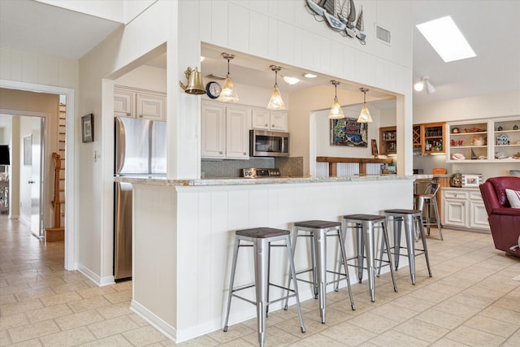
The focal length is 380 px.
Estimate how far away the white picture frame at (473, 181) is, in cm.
685.5
